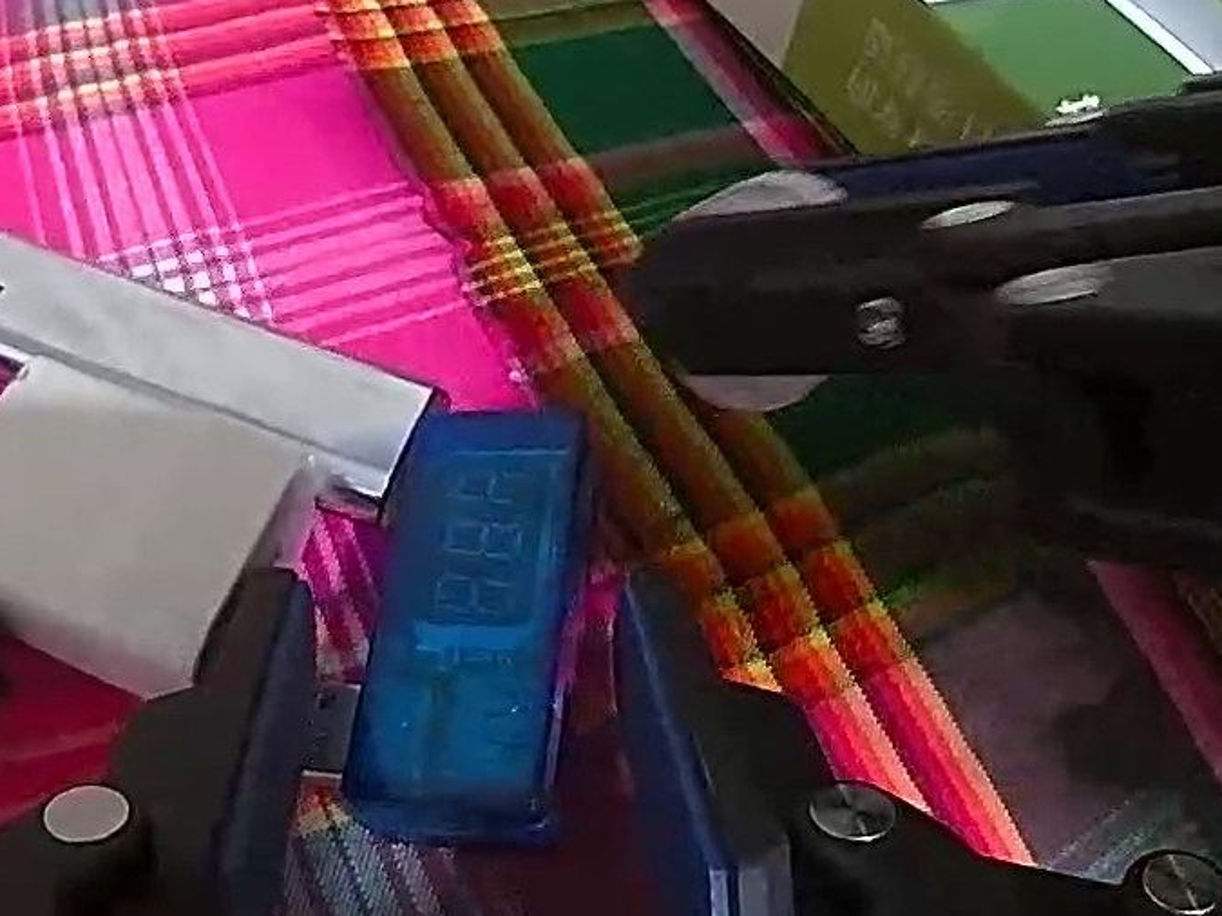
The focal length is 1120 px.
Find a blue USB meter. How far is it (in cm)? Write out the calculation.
Pixel: (471, 639)
Opposite edges: (379, 612), (575, 639)
Apparent size = √((575 − 379)² + (639 − 612)²) = 198 px
Real size ≈ 2.2 cm
Depth = focal length × real size ÷ apparent size = 1120 × 2.2 ÷ 198 = 12.4 cm
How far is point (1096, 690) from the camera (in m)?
0.14
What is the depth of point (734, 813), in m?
0.08
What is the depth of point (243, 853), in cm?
7.7
